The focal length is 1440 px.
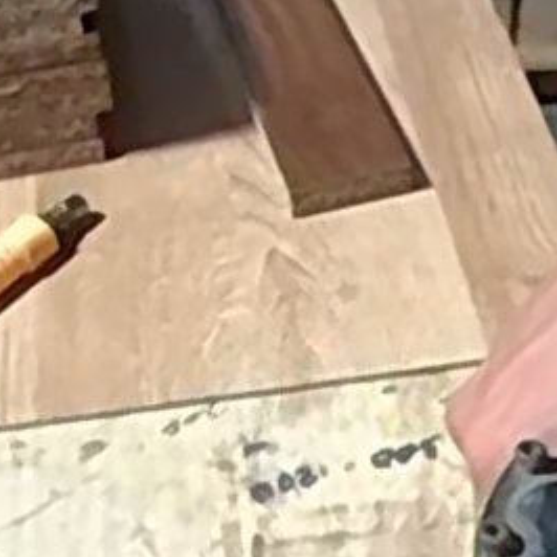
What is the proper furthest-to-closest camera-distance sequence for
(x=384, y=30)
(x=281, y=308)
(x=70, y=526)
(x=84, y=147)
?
(x=384, y=30) → (x=84, y=147) → (x=281, y=308) → (x=70, y=526)

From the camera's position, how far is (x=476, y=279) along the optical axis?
2.140 ft

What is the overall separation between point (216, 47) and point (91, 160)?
158 millimetres

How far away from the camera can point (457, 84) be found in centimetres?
76.6

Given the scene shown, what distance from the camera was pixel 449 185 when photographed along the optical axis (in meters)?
0.704

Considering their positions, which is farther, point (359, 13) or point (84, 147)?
point (359, 13)

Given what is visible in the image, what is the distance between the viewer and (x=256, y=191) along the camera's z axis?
0.716 meters

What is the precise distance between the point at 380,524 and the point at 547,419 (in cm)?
17.7

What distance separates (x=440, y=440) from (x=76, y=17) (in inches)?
10.33

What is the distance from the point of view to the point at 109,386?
62.4cm

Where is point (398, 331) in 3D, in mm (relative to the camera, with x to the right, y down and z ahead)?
(53, 23, 638)

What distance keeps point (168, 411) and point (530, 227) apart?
19.3 centimetres

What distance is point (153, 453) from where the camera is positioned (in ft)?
1.961

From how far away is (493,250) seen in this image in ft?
2.183

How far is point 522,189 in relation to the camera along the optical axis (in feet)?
2.287

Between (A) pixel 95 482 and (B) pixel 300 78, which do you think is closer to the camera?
(A) pixel 95 482

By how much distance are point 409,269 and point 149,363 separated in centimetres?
12.8

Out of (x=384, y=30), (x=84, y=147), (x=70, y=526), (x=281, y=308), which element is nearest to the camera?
(x=70, y=526)

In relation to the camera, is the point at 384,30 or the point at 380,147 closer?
the point at 380,147

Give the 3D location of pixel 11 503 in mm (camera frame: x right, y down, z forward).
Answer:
(-109, 92, 583)

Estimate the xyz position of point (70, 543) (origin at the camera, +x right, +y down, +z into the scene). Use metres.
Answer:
(-0.082, 0.104, 0.567)

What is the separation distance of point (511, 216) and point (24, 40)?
24.7cm

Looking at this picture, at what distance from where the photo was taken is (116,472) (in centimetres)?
59.3
